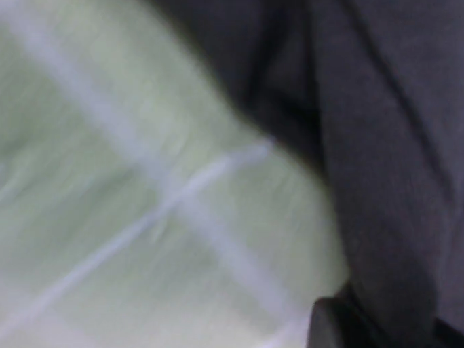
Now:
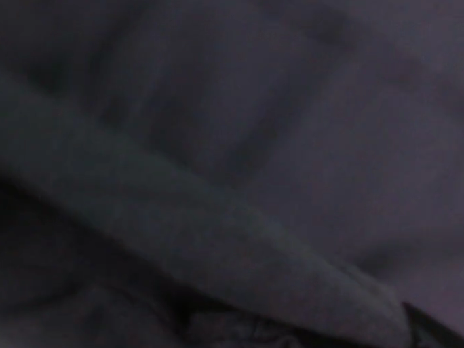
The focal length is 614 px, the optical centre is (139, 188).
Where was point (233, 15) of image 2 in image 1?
out of view
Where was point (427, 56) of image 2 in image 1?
out of view
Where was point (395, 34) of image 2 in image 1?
out of view
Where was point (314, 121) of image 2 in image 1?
out of view
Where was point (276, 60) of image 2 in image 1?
out of view
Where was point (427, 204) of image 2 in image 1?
out of view
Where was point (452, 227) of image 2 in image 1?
out of view
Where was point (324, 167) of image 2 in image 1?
out of view
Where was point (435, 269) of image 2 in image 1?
out of view
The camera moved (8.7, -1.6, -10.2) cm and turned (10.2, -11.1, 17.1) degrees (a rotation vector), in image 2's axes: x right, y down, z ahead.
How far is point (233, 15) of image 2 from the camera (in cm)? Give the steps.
Same point in image 1: out of view, so can't triangulate
Depth by eye ≈ 19.8 cm
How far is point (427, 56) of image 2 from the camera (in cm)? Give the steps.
Same point in image 1: out of view, so can't triangulate
Depth by eye ≈ 21.2 cm
